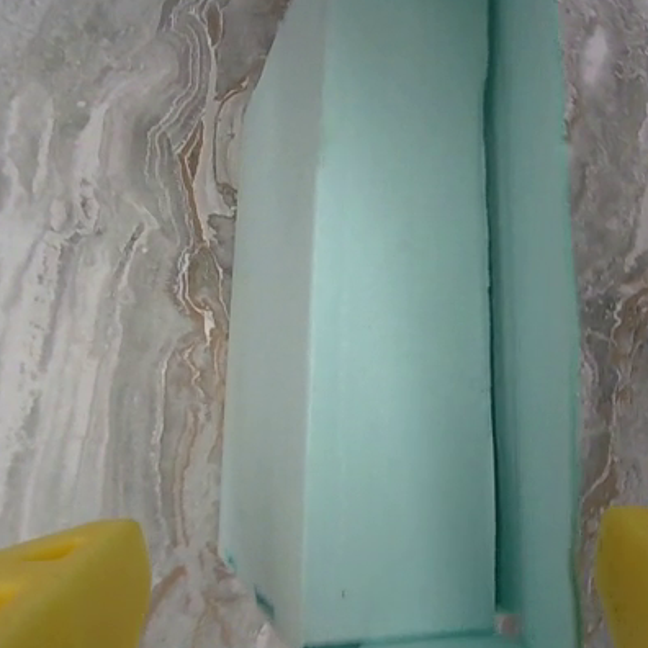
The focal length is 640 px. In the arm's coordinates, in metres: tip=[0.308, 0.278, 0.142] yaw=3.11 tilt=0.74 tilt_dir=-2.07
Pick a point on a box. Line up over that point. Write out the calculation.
Box: pixel (400, 496)
Where the gripper would land: (320, 523)
Gap right in the picture ≈ 0.015 m
Gap up in the picture ≈ 0.004 m
Picture right, in the arm's axes = (cos(yaw), sin(yaw)) = (cos(3.11), sin(3.11)) = (-1.000, 0.032)
Picture up, in the arm's axes = (-sin(yaw), cos(yaw)) = (-0.032, -1.000)
Move = gap right × picture right + gap up × picture up = 0.015 × (-1.000, 0.032) + 0.004 × (-0.032, -1.000) = (-0.015, -0.004) m
Target = tip + move = (0.308, 0.278) + (-0.015, -0.004) = (0.293, 0.274) m
Distance to move = √((-0.015)² + (-0.004)²) = 0.016 m
Lined up to begin with (within 0.02 m)? 0.016 < 0.02, so yes
